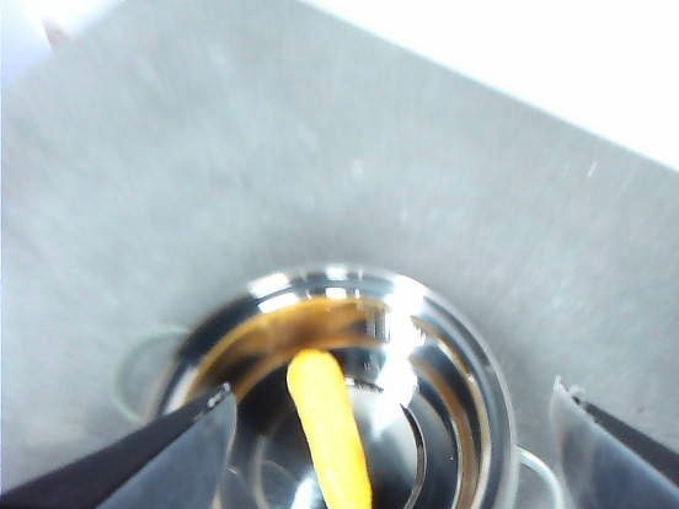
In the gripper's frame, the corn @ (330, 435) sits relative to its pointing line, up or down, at 162 millimetres down.
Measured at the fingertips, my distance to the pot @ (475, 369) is 259 millimetres.
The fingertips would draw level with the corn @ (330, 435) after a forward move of 223 millimetres.
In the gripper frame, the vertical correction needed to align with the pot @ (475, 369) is 113 millimetres down.
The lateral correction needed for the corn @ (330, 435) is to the left.
